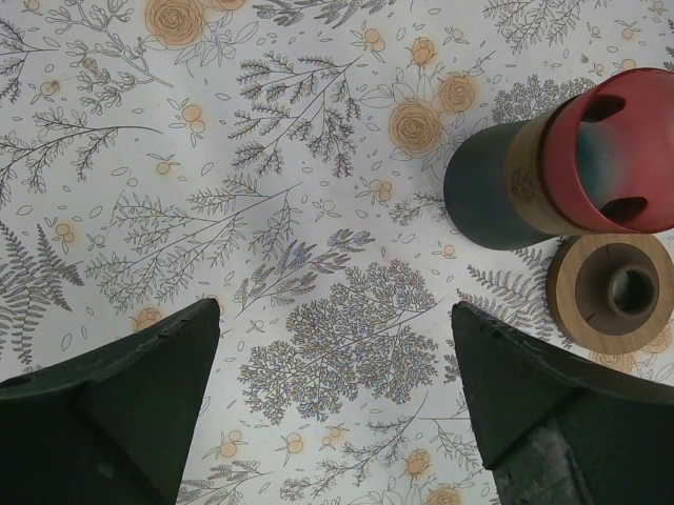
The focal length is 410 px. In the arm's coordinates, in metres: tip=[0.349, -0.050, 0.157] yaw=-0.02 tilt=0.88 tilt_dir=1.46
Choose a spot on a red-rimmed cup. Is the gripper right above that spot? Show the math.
Red-rimmed cup: pixel (630, 105)
Where the gripper would land: (313, 285)
Gap right in the picture ≈ 0.150 m
Gap up in the picture ≈ 0.096 m
Picture right, in the arm's axes = (cos(yaw), sin(yaw)) = (cos(-0.02), sin(-0.02)) = (1.000, -0.020)
Picture up, in the arm's axes = (-sin(yaw), cos(yaw)) = (0.020, 1.000)
Move = gap right × picture right + gap up × picture up = 0.150 × (1.000, -0.020) + 0.096 × (0.020, 1.000) = (0.152, 0.093) m
Goal = tip + move = (0.349, -0.050) + (0.152, 0.093) = (0.501, 0.043) m
Distance to move = √(0.152² + 0.093²) = 0.178 m
Lined up (within 0.02 m)? 0.178 ≥ 0.02, so no
